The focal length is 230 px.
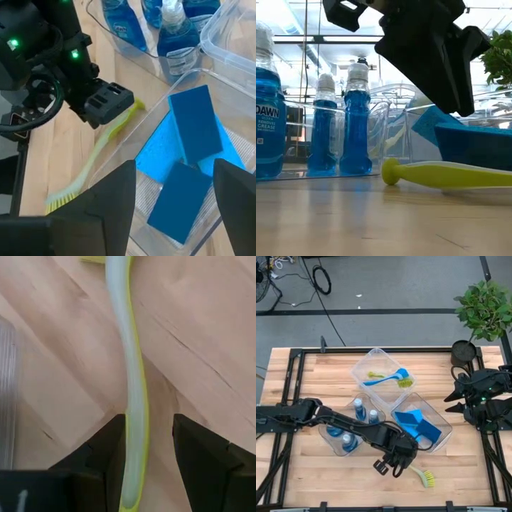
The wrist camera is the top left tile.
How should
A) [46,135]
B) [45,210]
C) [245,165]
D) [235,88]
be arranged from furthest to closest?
[46,135]
[45,210]
[245,165]
[235,88]

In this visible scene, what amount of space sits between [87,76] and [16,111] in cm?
27.0

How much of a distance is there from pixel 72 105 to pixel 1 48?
0.412 feet

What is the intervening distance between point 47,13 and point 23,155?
335mm

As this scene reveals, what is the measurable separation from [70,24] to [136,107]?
0.209 m

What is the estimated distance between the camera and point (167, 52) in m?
0.368

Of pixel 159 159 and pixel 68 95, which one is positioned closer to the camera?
pixel 68 95

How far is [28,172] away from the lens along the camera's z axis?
0.477 metres

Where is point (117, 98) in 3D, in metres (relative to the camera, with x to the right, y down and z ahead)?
(-0.012, -0.035, 0.276)

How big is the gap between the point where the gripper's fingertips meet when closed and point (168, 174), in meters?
0.266

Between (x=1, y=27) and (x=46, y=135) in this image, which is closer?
(x=1, y=27)

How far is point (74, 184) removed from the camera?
41.0 cm

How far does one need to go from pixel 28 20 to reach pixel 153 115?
272 mm

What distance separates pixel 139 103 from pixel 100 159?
0.128 metres

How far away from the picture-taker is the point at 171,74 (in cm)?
41.8

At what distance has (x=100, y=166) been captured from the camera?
429mm

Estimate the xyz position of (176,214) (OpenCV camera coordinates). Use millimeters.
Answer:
(71, 127, 331)

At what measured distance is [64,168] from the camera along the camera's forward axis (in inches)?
17.85

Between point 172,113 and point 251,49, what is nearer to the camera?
point 172,113

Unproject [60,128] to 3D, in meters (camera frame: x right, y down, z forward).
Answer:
(-0.138, 0.001, 0.496)

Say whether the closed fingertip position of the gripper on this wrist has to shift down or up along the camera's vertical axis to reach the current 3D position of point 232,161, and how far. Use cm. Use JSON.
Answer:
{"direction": "down", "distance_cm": 3.2}

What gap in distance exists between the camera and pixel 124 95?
0.914 feet

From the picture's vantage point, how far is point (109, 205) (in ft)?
0.212

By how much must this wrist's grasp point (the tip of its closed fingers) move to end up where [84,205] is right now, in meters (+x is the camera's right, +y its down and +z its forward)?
(-0.035, 0.002, -0.042)

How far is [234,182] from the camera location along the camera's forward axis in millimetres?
79

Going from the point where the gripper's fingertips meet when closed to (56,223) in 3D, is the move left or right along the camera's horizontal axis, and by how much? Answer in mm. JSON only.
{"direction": "left", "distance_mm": 34}

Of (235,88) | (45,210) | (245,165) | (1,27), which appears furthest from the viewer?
(45,210)
